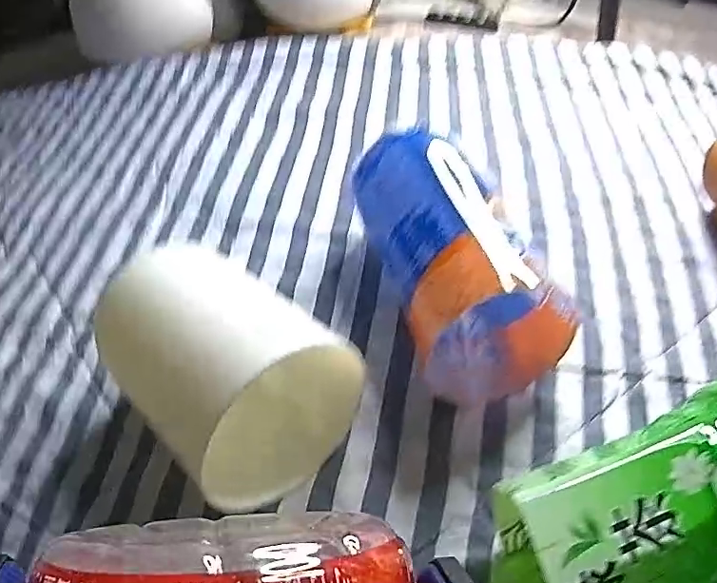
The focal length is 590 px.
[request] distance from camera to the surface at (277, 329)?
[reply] 195 mm.
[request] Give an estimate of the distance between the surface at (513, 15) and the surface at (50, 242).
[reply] 476 mm.
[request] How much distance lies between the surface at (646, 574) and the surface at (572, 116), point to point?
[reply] 321 mm.
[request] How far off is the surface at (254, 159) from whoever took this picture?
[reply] 390 mm.
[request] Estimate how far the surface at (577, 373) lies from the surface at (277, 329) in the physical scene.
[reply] 141 mm.
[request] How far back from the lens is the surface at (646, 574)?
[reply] 143 mm.
